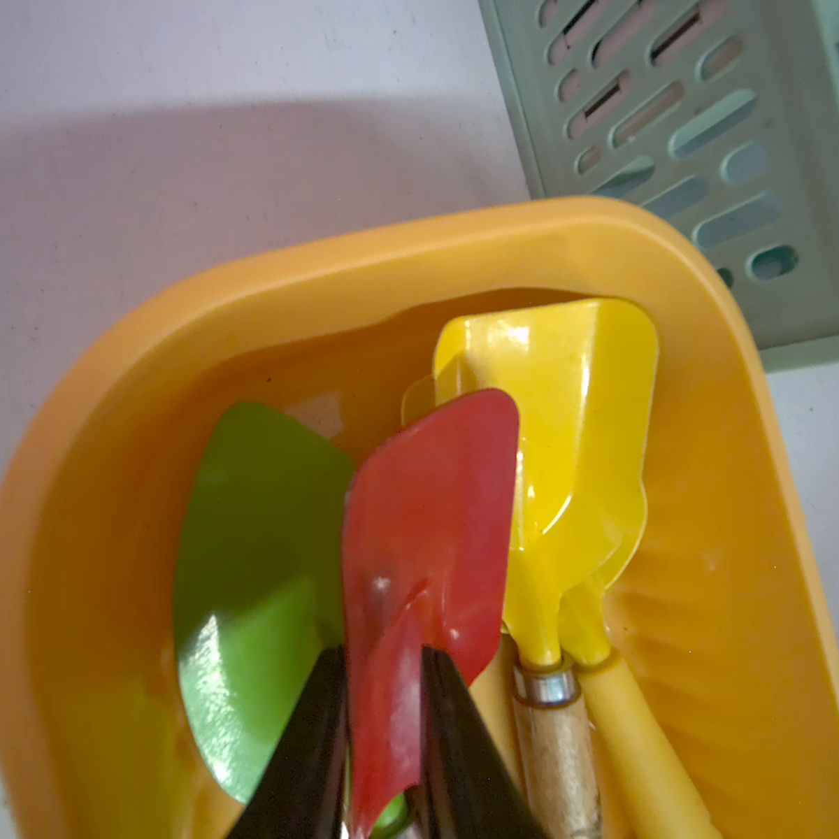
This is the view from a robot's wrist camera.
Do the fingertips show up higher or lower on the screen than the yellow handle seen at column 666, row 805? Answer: Higher.
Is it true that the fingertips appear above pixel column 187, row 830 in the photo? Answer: Yes.
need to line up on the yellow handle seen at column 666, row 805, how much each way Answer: Right: 8.5 cm / down: 7.3 cm.
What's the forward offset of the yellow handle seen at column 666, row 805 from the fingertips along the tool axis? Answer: 1.3 cm.
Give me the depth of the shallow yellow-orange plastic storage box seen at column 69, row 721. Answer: 6.7 cm.
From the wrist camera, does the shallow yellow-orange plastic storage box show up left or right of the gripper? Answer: Left.
